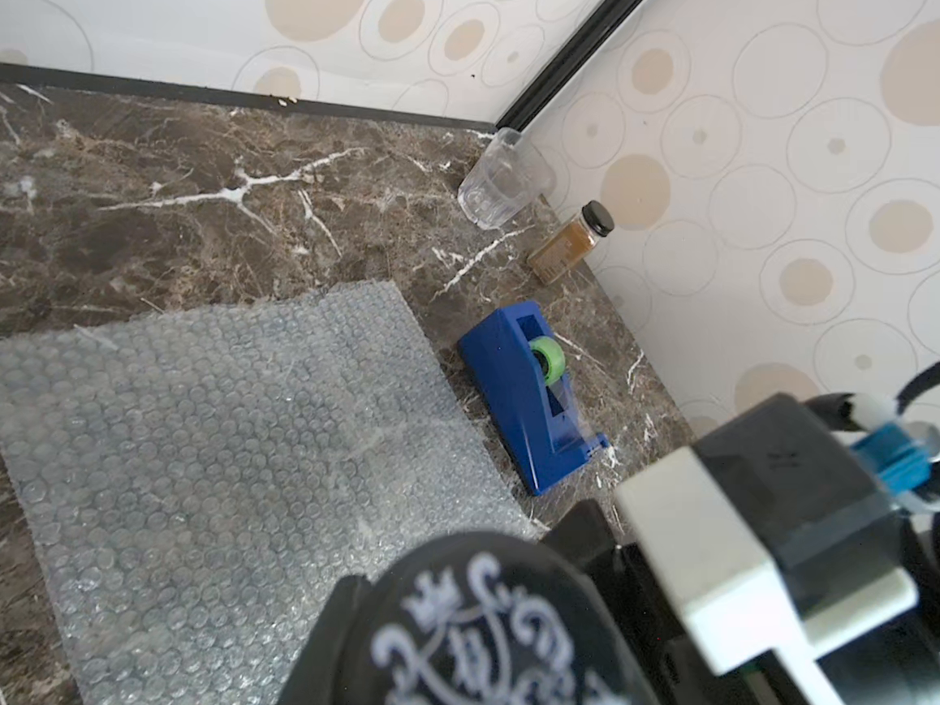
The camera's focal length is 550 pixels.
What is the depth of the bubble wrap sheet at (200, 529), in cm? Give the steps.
Real span ≈ 30.6 cm
Opposite edges: (46, 581), (479, 437)
Apparent span = √((479 - 46)² + (581 - 437)²) = 456 px
Depth = focal length · real span / apparent span = 550 · 30.6 / 456 = 36.9 cm
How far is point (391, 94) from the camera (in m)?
0.691
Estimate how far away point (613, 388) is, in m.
0.670
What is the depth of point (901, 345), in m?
0.655
